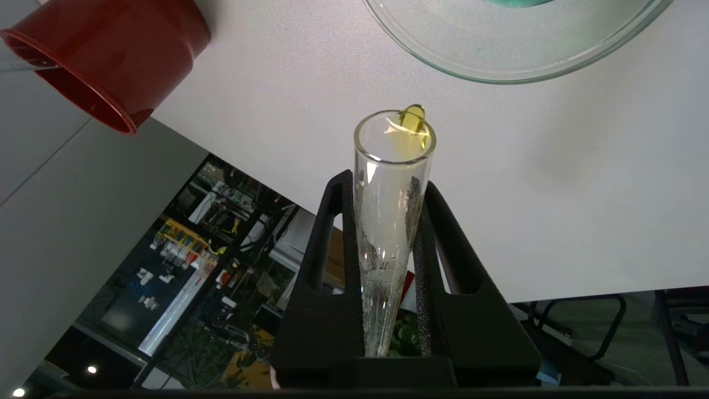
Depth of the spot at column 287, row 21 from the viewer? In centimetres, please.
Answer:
about 21.5cm
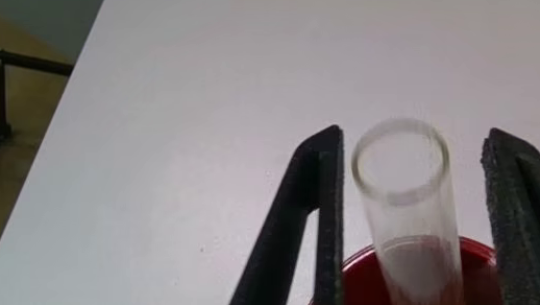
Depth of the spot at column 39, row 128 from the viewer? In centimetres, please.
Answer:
about 152.5cm
